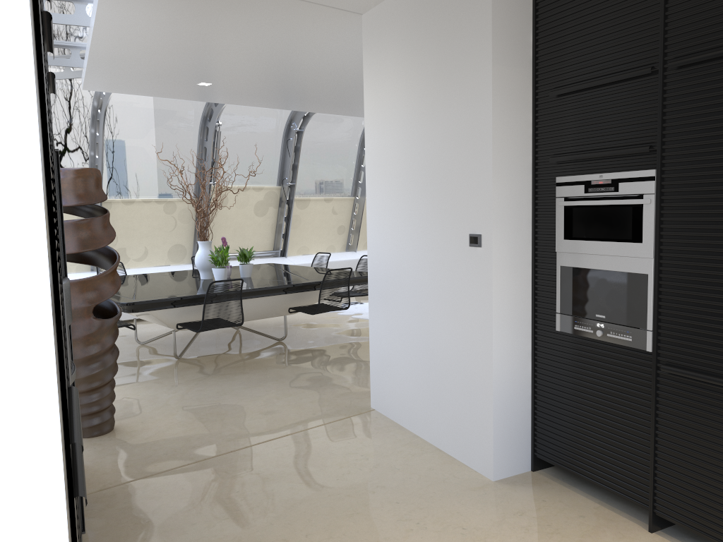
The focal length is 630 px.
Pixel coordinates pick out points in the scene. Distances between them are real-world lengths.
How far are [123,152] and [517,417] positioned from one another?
7043 mm

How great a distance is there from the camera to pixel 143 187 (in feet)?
29.4

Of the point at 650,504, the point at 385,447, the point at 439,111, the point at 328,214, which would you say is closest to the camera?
the point at 650,504

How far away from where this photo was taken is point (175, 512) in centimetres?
318

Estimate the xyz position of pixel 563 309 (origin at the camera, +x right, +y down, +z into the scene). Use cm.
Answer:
(106, 20, 327)

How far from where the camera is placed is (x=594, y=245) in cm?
305

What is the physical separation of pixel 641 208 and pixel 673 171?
0.69 feet

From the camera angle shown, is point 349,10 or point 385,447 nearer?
point 385,447

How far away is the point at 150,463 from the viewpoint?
3.81 metres

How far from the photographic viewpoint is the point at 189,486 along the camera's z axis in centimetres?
348

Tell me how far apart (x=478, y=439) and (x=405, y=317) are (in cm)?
99

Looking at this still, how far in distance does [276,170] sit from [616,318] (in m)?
7.99

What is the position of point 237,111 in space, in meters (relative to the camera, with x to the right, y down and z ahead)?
(-1.85, -2.38, 9.37)

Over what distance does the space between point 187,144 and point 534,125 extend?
22.5 ft

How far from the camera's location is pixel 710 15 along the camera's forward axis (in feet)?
8.09

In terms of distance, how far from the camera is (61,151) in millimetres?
8122

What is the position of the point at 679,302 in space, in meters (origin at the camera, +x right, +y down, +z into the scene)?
(1.36, 0.13, 2.68)

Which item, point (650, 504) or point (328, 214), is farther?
point (328, 214)

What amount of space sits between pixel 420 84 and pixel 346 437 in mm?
2329

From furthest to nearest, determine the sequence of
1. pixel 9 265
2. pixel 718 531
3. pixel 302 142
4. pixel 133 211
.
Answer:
pixel 302 142, pixel 133 211, pixel 718 531, pixel 9 265

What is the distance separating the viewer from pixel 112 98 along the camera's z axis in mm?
8179

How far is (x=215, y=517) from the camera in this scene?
312 cm

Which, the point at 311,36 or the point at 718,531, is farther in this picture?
the point at 311,36
